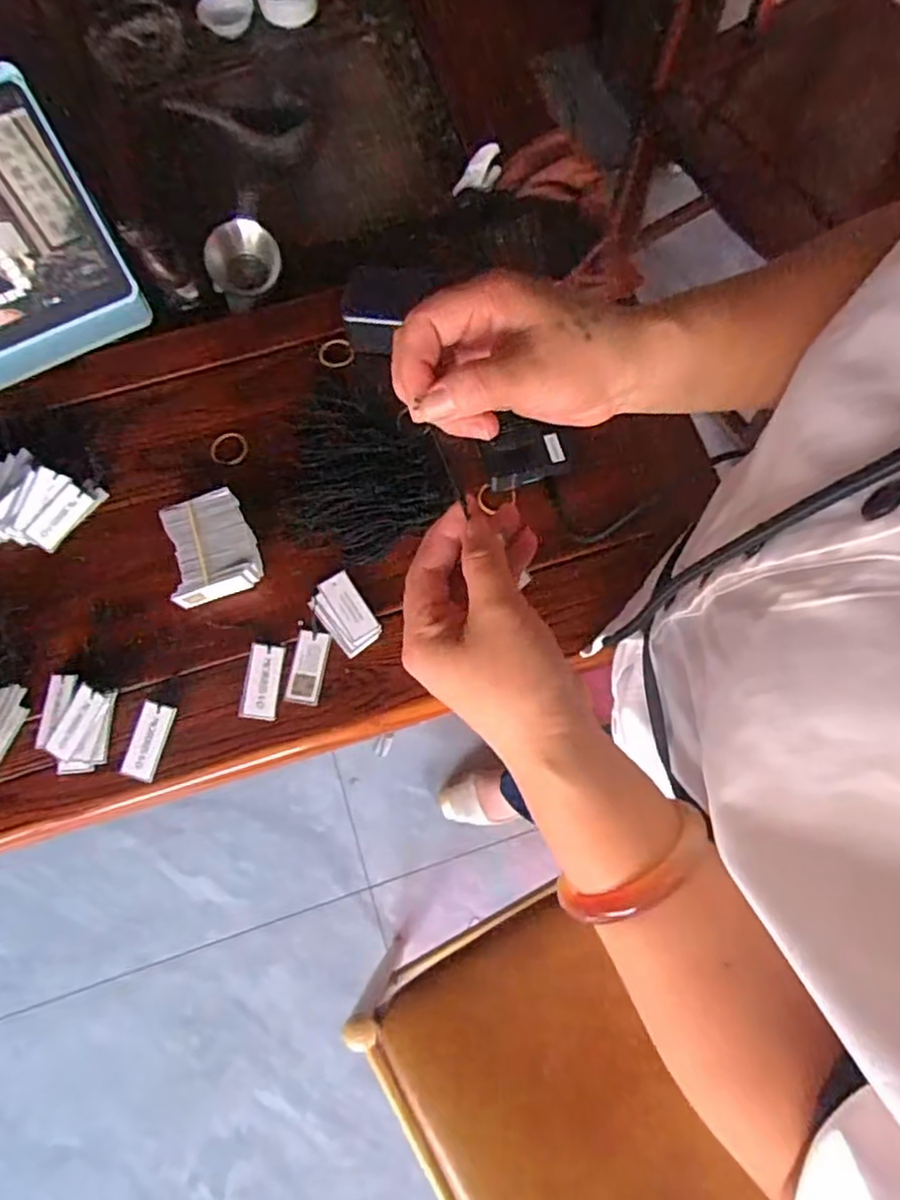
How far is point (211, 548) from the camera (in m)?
0.549
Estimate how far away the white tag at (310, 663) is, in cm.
54.0
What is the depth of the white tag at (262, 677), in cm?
53.5
